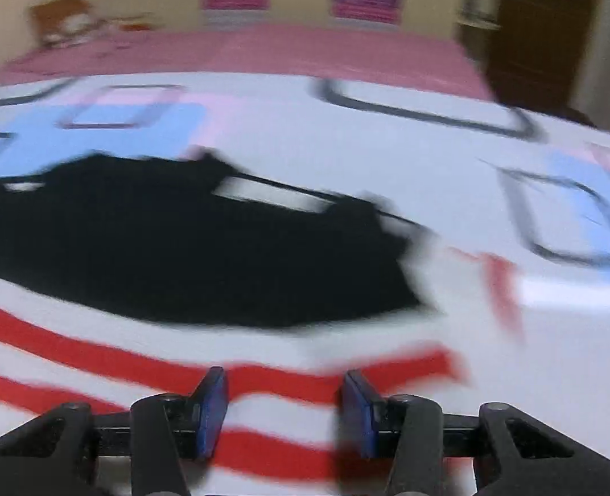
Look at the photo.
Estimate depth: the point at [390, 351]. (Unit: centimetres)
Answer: 17.7 cm.
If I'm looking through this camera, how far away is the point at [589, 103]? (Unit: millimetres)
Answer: 2579 mm.
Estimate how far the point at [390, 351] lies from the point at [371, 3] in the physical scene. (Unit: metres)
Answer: 2.432 m.
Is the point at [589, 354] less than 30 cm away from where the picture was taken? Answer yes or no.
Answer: Yes.
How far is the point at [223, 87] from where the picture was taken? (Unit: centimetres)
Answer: 42.8 cm.
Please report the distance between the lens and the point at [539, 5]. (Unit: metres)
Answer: 2.242 m.
